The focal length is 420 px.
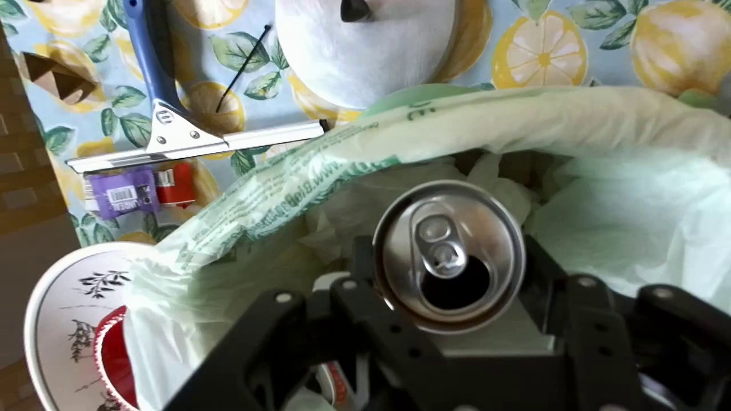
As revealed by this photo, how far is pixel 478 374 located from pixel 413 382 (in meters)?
0.019

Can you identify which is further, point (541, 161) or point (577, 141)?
point (541, 161)

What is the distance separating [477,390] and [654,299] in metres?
0.070

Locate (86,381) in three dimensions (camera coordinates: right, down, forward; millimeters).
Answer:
(-330, 202, 490)

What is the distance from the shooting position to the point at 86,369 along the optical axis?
1.604 feet

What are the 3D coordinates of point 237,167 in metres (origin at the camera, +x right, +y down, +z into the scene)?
(-0.131, -0.041, 0.419)

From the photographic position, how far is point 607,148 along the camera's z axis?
16.7cm

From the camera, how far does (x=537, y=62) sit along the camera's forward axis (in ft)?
1.128

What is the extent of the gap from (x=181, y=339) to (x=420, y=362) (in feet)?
0.578

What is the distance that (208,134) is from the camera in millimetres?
400

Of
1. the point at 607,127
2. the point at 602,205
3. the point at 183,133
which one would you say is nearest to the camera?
the point at 607,127

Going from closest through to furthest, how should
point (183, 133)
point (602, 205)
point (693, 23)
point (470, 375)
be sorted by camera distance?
point (470, 375), point (602, 205), point (693, 23), point (183, 133)

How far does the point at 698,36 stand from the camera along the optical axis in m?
0.319

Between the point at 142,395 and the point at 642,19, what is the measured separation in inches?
16.46

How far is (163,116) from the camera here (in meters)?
0.394

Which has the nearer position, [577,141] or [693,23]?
[577,141]

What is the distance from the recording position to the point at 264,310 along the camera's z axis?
110mm

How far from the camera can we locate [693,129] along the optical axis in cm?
15.9

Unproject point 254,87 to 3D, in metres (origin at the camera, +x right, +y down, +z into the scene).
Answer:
(-0.108, -0.115, 0.395)

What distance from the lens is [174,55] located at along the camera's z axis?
401mm

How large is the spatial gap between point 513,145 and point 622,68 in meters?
0.234

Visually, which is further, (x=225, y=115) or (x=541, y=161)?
(x=225, y=115)
